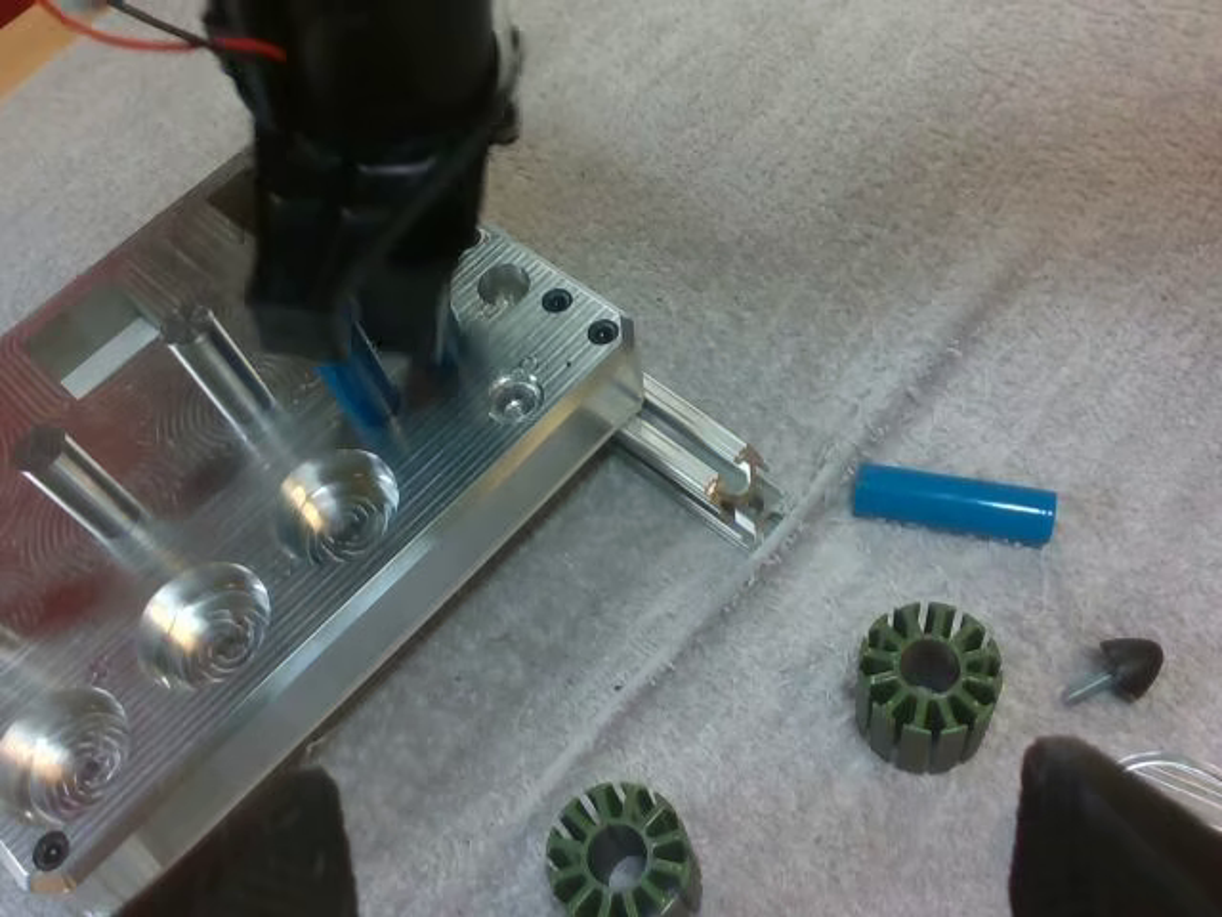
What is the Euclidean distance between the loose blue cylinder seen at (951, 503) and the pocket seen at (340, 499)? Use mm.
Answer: 199 millimeters
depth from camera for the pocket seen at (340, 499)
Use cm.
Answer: 36.8 centimeters
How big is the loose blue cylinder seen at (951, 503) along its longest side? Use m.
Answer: 0.064 meters
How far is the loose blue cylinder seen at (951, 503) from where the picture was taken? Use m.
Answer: 0.388 meters
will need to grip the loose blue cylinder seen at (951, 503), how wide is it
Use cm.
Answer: 1.9 centimeters
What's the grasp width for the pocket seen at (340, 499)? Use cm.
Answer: 4.0 centimeters
